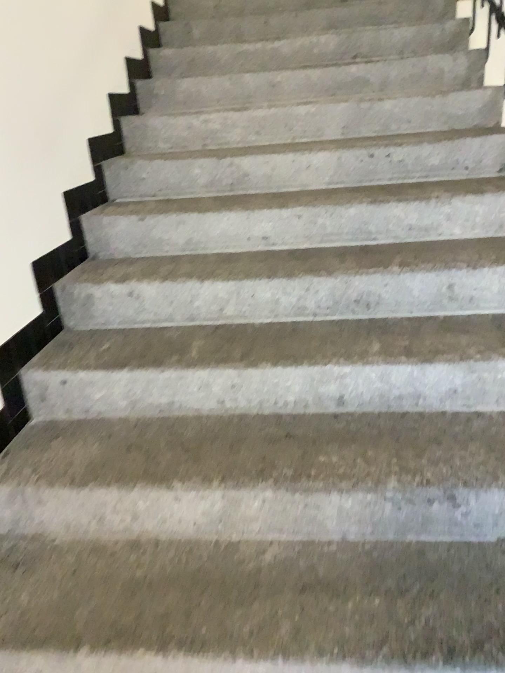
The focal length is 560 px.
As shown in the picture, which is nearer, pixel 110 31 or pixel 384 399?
pixel 384 399

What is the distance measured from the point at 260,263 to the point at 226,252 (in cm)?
19

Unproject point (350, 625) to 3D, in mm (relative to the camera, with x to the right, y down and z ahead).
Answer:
(188, 565, 1066)

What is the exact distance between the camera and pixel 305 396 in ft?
4.88

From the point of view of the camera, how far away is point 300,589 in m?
1.15

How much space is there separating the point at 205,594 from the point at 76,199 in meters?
1.38

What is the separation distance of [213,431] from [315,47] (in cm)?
223

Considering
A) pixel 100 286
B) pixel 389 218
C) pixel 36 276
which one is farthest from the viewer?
pixel 389 218

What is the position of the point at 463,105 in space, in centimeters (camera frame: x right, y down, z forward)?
(87, -92, 231)

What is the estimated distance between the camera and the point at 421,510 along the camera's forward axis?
1.25m

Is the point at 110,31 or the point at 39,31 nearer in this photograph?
the point at 39,31

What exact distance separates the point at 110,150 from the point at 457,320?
150 centimetres

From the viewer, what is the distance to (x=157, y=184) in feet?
7.26

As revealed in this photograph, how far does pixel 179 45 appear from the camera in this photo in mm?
2975

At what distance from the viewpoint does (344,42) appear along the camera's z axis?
9.30 feet

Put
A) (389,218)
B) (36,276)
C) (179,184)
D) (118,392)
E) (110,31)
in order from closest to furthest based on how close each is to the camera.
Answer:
(118,392)
(36,276)
(389,218)
(179,184)
(110,31)

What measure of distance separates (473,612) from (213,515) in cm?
58

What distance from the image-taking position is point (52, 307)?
1.74 metres

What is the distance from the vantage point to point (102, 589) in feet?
3.87

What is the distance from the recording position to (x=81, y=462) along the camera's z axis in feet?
4.43

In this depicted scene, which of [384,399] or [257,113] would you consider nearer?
[384,399]

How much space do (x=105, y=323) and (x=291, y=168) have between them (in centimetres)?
95

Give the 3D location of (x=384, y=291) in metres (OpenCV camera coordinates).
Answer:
(0.39, -0.11, 1.66)
